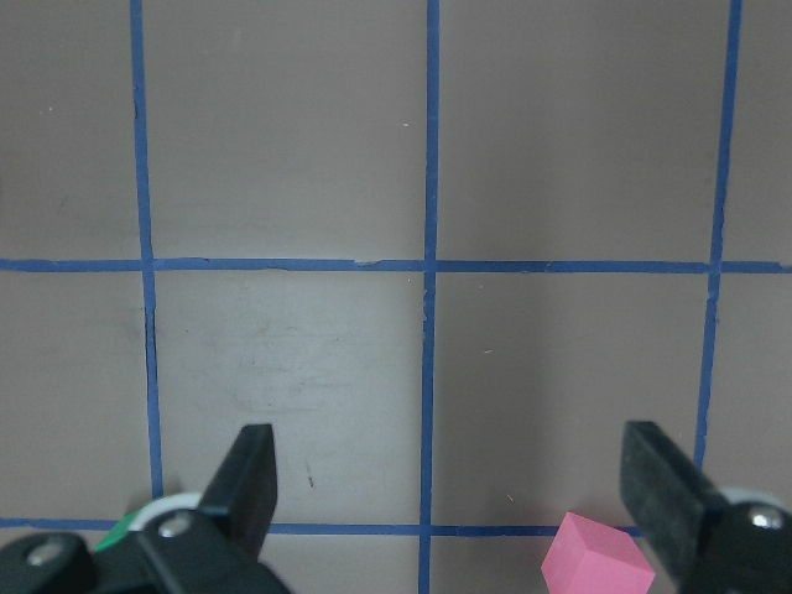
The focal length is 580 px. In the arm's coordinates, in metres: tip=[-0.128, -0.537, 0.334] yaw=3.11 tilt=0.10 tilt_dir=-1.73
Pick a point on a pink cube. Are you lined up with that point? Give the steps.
Pink cube: pixel (592, 557)
Where the gripper would land: (424, 299)
Error right in the picture: about 0.127 m
Error up in the picture: about -0.197 m
Picture right, in the arm's axes = (cos(yaw), sin(yaw)) = (cos(3.11), sin(3.11)) = (-1.000, 0.032)
Picture up, in the arm's axes = (-sin(yaw), cos(yaw)) = (-0.032, -1.000)
Move = error right * picture right + error up * picture up = 0.127 * (-1.000, 0.032) + (-0.197) * (-0.032, -1.000) = (-0.121, 0.201) m
Target = tip + move = (-0.128, -0.537) + (-0.121, 0.201) = (-0.249, -0.336) m
Length of the move = sqrt((-0.121)^2 + 0.201^2) = 0.235 m
Lined up (within 0.02 m)? 0.235 >= 0.02, so no
